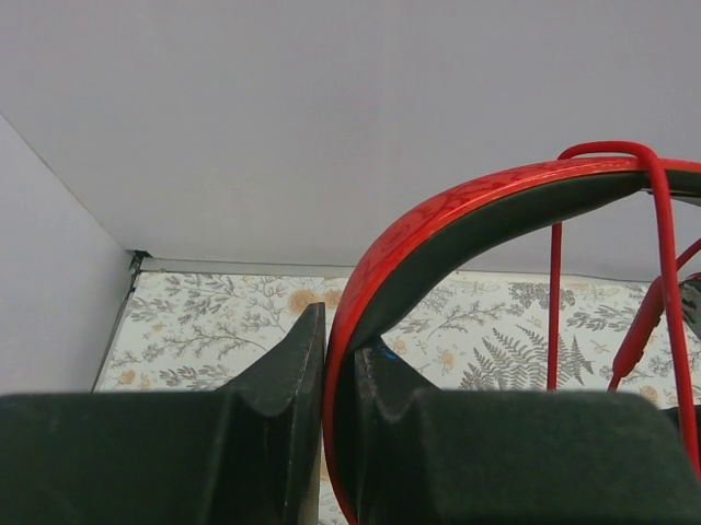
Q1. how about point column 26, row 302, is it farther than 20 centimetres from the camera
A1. Yep

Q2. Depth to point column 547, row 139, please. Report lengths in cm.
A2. It's roughly 40.6 centimetres from the lens.

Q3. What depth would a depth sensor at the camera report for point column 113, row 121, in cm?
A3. Approximately 42.8 centimetres.

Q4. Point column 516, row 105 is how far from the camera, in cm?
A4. Maybe 37.8 centimetres.

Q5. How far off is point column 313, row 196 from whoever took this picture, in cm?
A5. About 49.9 centimetres.

